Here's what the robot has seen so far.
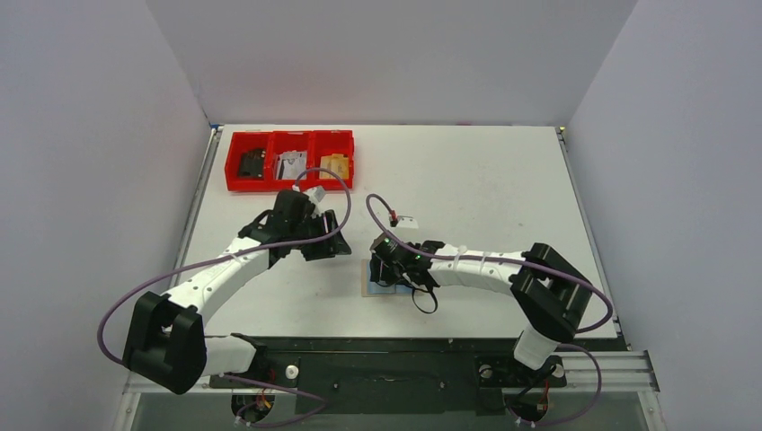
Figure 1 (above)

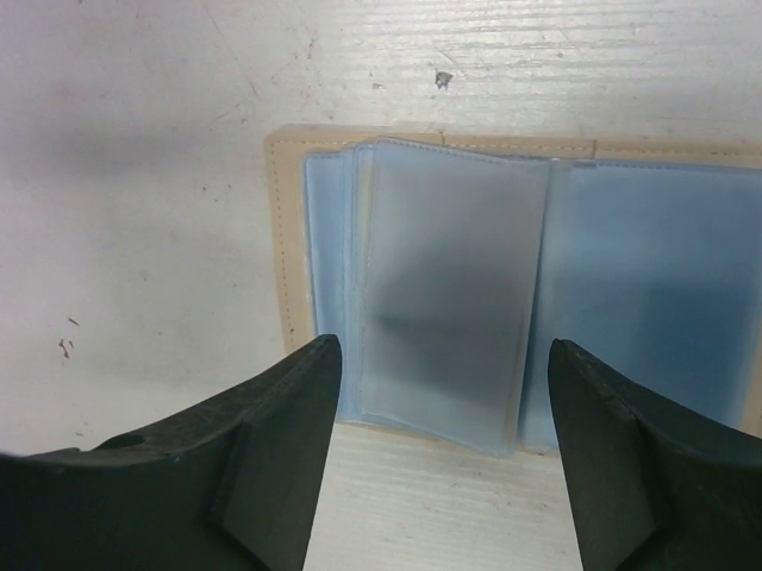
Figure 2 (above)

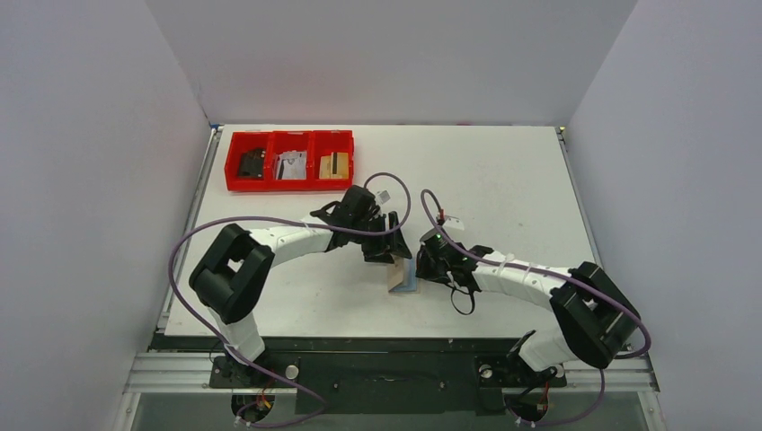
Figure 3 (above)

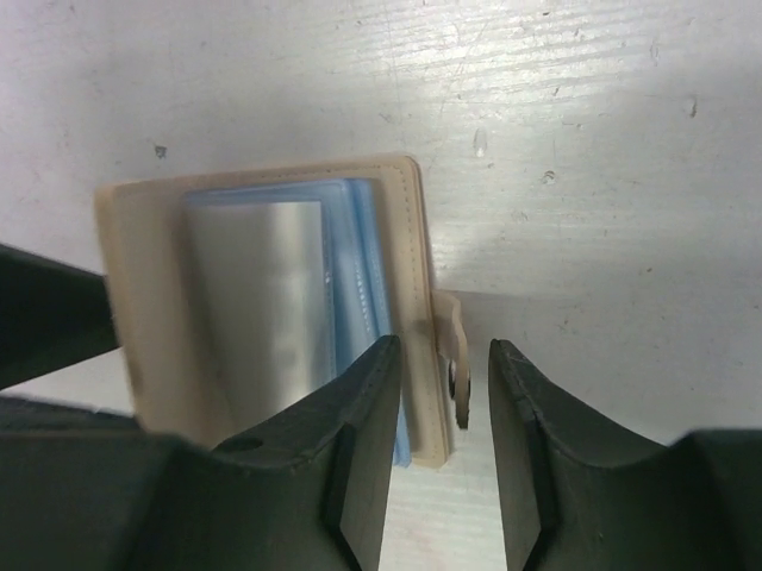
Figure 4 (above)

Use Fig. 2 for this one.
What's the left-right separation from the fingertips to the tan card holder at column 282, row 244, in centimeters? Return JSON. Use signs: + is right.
{"right_cm": -6}
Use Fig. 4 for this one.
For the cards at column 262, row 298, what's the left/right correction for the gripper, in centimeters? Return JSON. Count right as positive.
{"right_cm": -5}
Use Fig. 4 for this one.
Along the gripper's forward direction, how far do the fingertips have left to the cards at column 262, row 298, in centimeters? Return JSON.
{"result_cm": 1}
